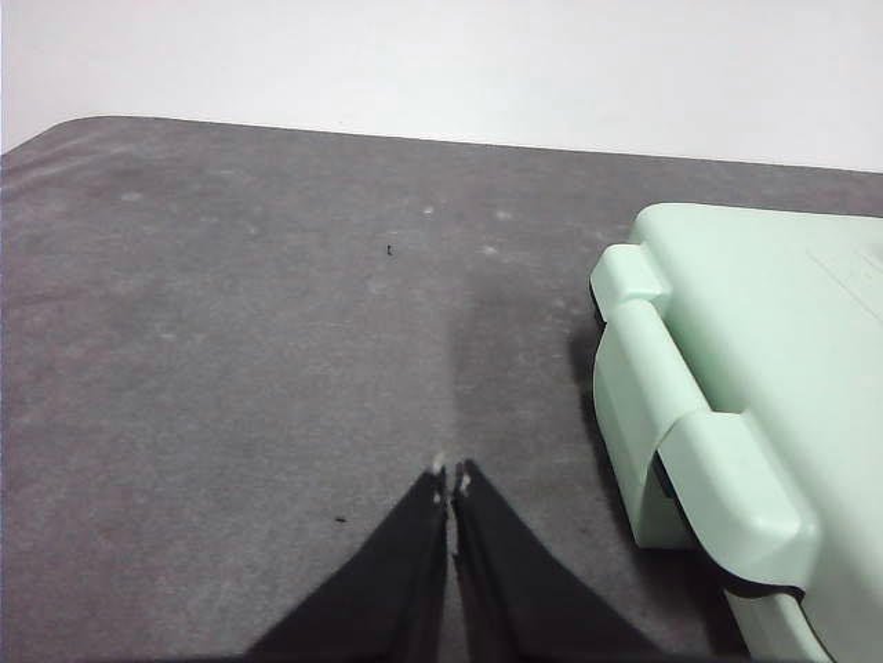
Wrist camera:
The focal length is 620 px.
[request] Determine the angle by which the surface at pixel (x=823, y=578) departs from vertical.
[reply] 4°
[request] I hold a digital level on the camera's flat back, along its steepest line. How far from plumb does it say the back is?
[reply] 34°
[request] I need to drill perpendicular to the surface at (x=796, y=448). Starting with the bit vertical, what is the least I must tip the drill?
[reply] 33°
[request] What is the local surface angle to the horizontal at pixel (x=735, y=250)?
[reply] 1°
